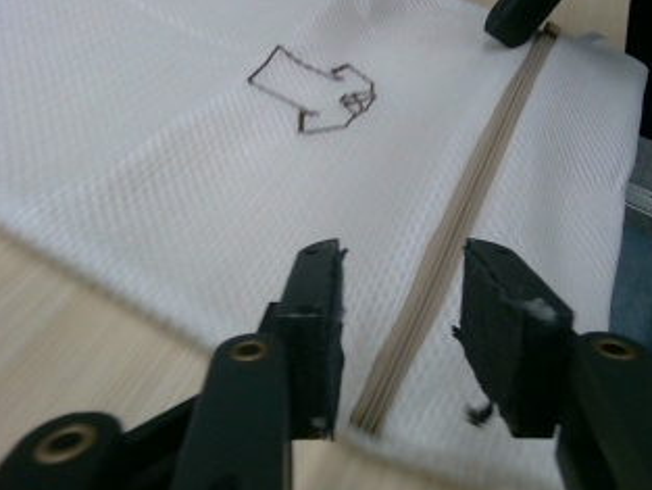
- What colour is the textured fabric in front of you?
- The textured fabric is white.
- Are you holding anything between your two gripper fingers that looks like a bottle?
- No, there's no bottle.
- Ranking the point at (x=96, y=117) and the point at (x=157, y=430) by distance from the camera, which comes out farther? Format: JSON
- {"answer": "point at (x=96, y=117)"}
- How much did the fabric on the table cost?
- I can't tell what the fabric cost from a photo.
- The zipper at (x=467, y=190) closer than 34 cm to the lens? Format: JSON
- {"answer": true}
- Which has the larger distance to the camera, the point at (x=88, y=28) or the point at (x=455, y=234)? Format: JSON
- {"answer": "point at (x=88, y=28)"}
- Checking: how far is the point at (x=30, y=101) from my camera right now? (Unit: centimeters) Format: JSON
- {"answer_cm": 21.0}
